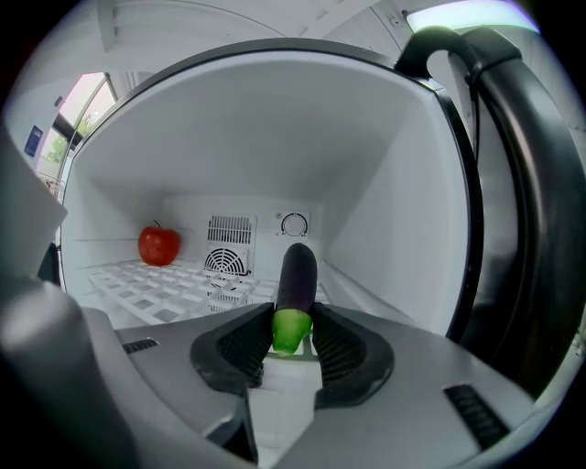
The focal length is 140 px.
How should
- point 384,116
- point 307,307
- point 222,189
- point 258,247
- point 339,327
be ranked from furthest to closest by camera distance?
1. point 258,247
2. point 222,189
3. point 307,307
4. point 339,327
5. point 384,116

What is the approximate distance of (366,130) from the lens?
2.47 inches

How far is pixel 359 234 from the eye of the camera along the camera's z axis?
0.106 metres

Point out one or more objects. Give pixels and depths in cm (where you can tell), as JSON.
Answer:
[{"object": "eggplant", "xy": [297, 269]}, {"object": "round fan grille", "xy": [226, 264], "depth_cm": 23.0}, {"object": "white wire shelf", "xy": [156, 283]}, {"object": "red apple", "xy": [159, 244]}, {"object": "dial", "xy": [295, 224], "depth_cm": 23.9}]

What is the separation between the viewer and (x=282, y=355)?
0.081 metres

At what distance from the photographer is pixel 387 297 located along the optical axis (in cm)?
6.5

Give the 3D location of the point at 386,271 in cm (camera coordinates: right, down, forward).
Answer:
(5.3, 2.2, 6.9)

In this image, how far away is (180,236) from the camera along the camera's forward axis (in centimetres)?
24.1

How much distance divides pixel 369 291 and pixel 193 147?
0.590ft

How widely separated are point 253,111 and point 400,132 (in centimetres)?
8.1

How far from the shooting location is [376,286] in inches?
3.04

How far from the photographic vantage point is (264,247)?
0.790 ft

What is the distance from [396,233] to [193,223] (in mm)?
314

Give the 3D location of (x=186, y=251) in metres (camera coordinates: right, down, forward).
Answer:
(-0.220, 0.036, 0.240)

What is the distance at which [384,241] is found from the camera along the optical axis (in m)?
0.074

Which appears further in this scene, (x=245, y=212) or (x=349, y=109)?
(x=245, y=212)

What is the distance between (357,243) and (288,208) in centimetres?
15.3

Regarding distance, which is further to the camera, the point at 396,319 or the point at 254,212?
the point at 254,212
